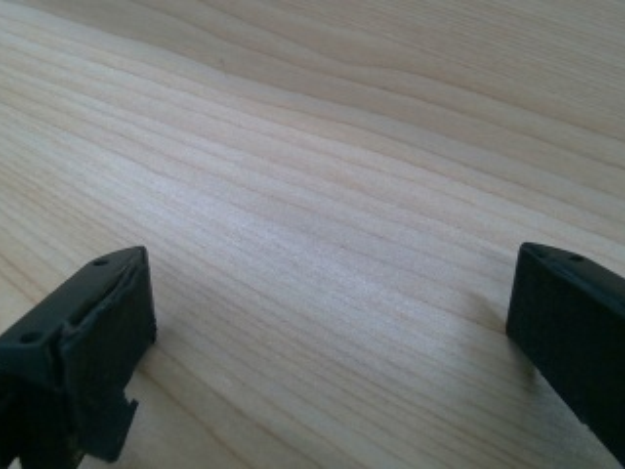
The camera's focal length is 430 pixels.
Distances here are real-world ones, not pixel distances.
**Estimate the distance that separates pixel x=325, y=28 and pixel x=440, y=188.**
0.076 metres

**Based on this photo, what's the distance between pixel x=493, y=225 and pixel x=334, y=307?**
0.050 metres

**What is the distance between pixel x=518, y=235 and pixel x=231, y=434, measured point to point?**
0.088 metres

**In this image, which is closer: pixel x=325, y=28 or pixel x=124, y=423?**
pixel x=124, y=423

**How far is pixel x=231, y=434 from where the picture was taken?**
0.091 metres

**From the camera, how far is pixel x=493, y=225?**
0.117 metres

